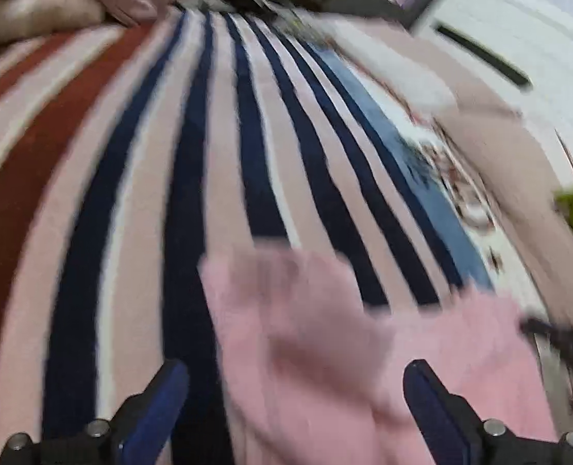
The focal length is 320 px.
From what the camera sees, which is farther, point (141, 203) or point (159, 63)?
point (159, 63)

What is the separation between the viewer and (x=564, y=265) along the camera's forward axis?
34.2 cm

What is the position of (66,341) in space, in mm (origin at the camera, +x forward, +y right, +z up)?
(141, -127, -57)

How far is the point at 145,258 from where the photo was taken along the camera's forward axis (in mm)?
199

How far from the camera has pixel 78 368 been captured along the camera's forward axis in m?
0.134

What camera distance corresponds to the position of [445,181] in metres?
0.465

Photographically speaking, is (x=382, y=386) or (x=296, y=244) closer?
(x=382, y=386)

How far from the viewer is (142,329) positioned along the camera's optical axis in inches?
6.50

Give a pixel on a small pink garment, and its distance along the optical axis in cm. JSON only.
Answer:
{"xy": [348, 382], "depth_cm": 16.6}

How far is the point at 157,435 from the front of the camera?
0.242 feet

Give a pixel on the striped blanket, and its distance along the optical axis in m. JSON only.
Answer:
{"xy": [132, 196], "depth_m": 0.232}

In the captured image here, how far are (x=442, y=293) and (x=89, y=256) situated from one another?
0.306 m

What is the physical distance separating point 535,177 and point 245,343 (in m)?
0.609

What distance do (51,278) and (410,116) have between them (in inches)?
27.13

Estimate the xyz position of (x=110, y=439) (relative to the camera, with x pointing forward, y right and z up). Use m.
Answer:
(0.057, -0.045, -0.049)

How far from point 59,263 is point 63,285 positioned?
1.8 centimetres

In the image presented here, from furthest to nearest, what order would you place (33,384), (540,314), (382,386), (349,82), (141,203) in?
1. (349,82)
2. (540,314)
3. (141,203)
4. (382,386)
5. (33,384)

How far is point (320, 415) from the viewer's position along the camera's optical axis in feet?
0.501

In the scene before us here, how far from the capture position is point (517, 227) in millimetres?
422
